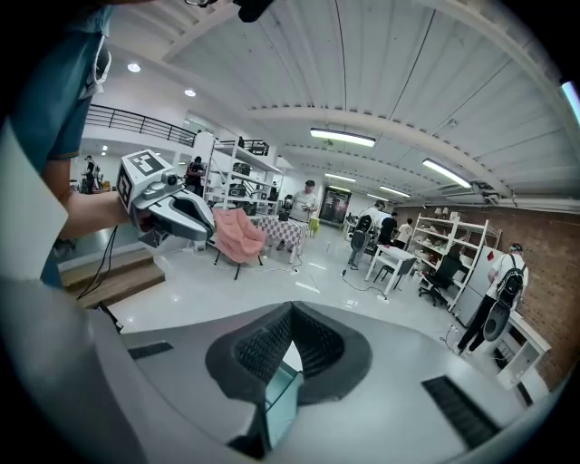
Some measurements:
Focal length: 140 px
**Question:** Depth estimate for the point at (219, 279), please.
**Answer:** About 2.011 metres

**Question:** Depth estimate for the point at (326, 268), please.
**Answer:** About 3.213 metres

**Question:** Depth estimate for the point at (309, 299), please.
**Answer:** About 2.026 metres

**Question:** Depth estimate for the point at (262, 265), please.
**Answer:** About 2.760 metres

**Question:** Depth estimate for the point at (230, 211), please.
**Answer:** About 2.470 metres

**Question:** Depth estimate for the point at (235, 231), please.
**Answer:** About 2.388 metres

